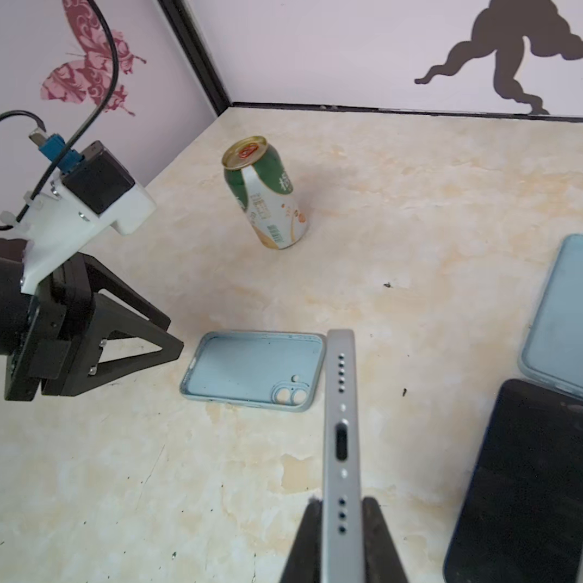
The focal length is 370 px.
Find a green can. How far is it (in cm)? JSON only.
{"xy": [253, 168], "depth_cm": 38.2}
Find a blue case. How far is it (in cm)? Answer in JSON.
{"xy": [580, 345], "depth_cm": 29.6}
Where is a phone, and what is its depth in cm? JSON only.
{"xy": [518, 540], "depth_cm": 23.5}
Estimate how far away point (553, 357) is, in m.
0.30
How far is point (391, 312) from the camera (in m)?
0.37
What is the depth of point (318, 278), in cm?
42.4
